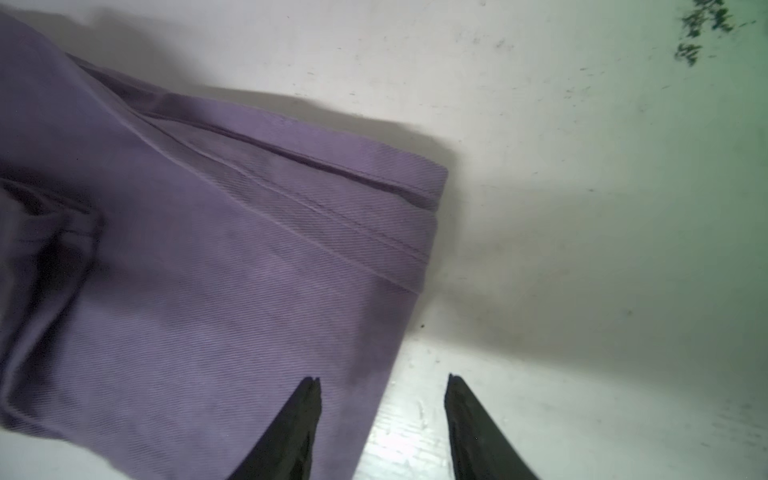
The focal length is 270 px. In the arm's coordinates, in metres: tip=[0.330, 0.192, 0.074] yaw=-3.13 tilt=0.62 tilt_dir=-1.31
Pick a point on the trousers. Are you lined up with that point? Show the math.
Trousers: pixel (249, 290)
Spot straight below the gripper: (401, 346)
Error right in the picture ≈ -0.075 m
Error up in the picture ≈ 0.031 m
Picture right, in the arm's axes = (cos(yaw), sin(yaw)) = (cos(-3.13), sin(-3.13)) = (-1.000, -0.012)
Picture up, in the arm's axes = (-sin(yaw), cos(yaw)) = (0.012, -1.000)
Move = error right × picture right + error up × picture up = -0.075 × (-1.000, -0.012) + 0.031 × (0.012, -1.000) = (0.075, -0.030) m
Goal = tip + move = (0.330, 0.192) + (0.075, -0.030) = (0.405, 0.162) m
Length of the move = √(0.075² + (-0.030)²) = 0.081 m
Lined up (within 0.02 m)? 0.081 ≥ 0.02, so no
